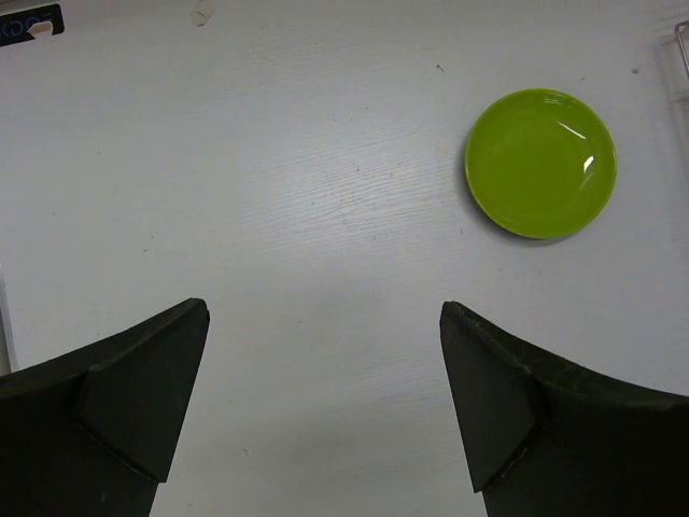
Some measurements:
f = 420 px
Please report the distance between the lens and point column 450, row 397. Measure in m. 0.428 m.
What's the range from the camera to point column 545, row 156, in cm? 43.2 cm.
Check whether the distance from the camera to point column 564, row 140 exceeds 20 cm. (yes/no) Yes.
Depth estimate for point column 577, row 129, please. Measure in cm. 42.8 cm.
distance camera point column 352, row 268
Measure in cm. 43.8 cm.
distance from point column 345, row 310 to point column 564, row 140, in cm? 28.6 cm.
